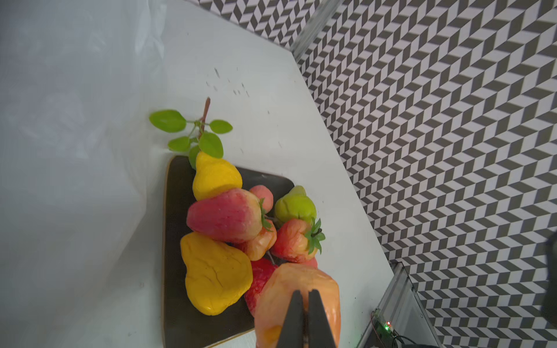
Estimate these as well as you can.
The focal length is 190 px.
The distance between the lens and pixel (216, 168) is 23 centimetres.
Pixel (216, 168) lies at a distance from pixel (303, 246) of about 14 centimetres.
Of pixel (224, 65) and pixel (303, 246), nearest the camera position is pixel (303, 246).
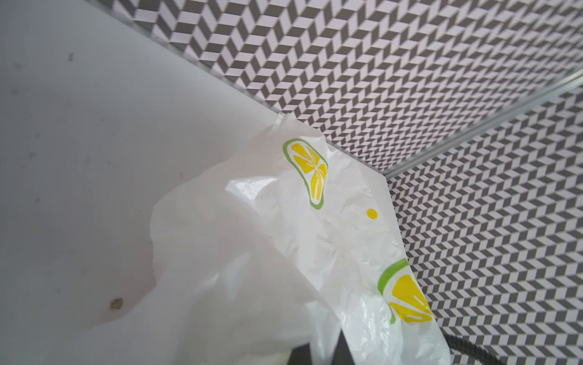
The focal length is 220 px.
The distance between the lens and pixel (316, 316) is 8 centimetres.
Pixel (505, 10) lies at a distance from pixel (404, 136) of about 36 centimetres.
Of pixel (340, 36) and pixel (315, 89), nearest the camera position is pixel (340, 36).
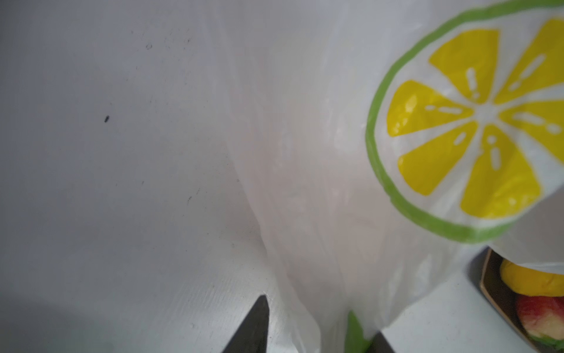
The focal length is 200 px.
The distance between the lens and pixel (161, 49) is 19 centimetres.
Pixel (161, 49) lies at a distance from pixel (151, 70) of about 2 centimetres.
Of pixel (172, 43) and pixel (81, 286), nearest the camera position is pixel (81, 286).
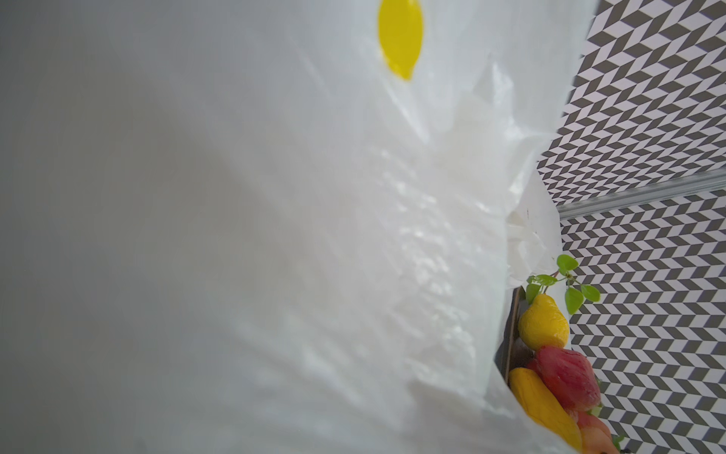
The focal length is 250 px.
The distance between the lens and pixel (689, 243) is 58 centimetres.
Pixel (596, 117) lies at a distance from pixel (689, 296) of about 43 centimetres.
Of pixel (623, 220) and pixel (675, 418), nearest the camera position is pixel (675, 418).
